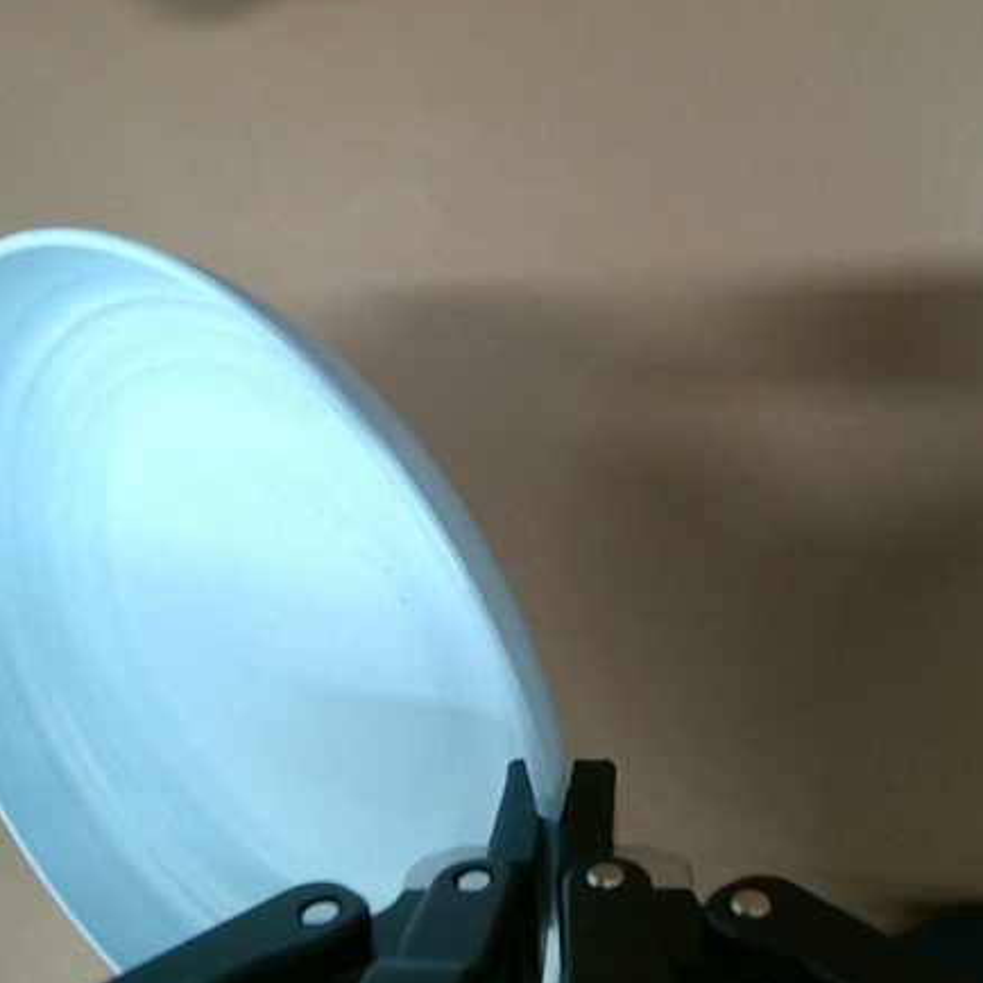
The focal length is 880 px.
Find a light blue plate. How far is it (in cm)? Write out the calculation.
Location: (229, 642)
Edge pixels: (0, 244), (360, 891)
Apparent size = sqrt((360 - 0)^2 + (891 - 244)^2) = 740 px
Actual size ≈ 16.1 cm
Depth = focal length * actual size / apparent size = 880 * 16.1 / 740 = 19.1 cm
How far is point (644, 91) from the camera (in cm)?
25.9
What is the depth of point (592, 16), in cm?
26.1
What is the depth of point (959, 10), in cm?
21.8
